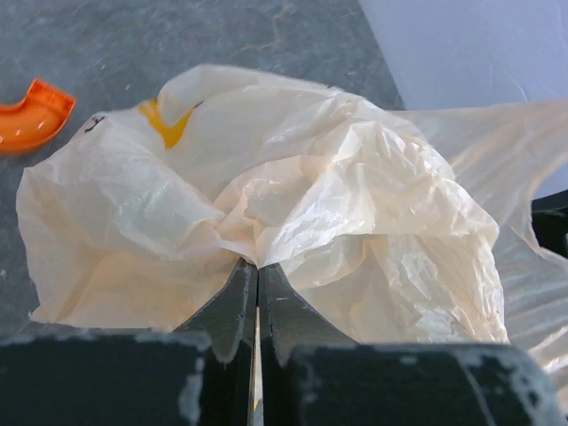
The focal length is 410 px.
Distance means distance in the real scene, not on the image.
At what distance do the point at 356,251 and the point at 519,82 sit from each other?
0.630 meters

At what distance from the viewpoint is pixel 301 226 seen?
0.142m

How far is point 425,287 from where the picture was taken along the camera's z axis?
6.91 inches

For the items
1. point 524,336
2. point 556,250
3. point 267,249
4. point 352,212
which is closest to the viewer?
point 267,249

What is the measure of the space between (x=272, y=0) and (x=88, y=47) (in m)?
0.295

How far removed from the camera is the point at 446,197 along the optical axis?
0.166 metres

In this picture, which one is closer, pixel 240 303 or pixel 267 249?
pixel 240 303

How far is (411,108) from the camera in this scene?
2.532 ft

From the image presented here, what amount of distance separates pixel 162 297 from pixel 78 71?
271mm

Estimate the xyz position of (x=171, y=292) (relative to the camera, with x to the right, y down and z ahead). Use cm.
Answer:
(-4.2, 3.0, 15.0)

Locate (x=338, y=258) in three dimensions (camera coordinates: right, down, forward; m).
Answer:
(0.022, 0.018, 0.167)

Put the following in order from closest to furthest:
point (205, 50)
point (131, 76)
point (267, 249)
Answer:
point (267, 249) → point (131, 76) → point (205, 50)

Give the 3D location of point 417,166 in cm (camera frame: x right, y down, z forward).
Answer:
(5.2, -1.8, 16.4)

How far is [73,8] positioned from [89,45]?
1.41 inches

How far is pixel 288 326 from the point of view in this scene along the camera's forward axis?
83mm

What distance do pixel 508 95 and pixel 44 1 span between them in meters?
0.658

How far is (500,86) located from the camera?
0.672 meters

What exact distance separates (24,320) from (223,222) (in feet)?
0.684

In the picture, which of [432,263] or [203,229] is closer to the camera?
[203,229]

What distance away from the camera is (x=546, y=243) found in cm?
29.1

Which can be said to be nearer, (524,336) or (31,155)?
(524,336)

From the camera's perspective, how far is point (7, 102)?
0.953ft

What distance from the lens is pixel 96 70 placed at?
0.347 m
